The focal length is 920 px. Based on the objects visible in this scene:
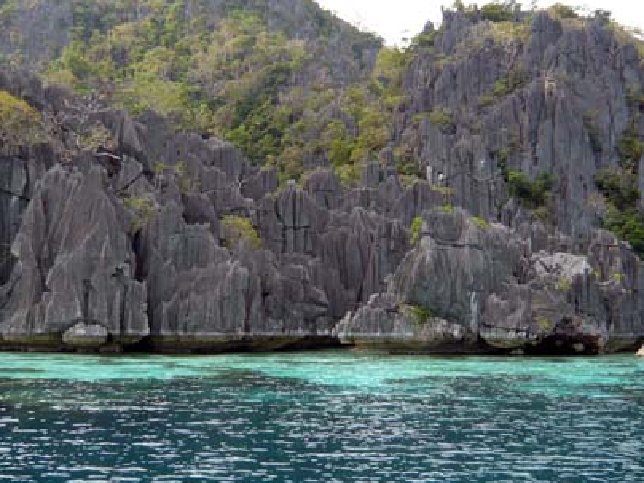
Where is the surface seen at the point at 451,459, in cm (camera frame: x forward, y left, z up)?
(2460, -345, -580)

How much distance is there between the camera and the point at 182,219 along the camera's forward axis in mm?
70857

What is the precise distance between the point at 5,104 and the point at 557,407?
56.0 metres

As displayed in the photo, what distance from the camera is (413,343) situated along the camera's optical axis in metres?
65.4

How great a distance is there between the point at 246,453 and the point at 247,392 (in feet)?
47.6

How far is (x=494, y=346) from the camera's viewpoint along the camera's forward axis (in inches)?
2572

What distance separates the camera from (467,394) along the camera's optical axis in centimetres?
4011

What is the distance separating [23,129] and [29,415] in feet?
161

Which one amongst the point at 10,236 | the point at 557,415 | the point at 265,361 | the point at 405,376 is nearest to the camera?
the point at 557,415

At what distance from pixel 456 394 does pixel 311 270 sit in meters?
39.1

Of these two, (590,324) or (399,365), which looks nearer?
(399,365)

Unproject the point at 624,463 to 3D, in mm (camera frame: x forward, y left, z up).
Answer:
(24537, -8010, -5875)

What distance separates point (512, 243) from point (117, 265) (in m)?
29.7

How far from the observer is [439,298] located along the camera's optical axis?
2542 inches

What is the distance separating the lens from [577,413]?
34.4m

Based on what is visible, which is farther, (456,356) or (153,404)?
(456,356)

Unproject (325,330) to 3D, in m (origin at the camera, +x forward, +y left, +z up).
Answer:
(74.13, -0.32, -7.17)

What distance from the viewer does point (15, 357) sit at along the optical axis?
57.3 m

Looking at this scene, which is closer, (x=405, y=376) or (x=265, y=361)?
(x=405, y=376)

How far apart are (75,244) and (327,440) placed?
4260cm

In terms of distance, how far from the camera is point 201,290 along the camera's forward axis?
216ft

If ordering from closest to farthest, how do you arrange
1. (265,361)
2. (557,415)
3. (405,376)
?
(557,415) < (405,376) < (265,361)

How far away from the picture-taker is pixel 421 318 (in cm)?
6472
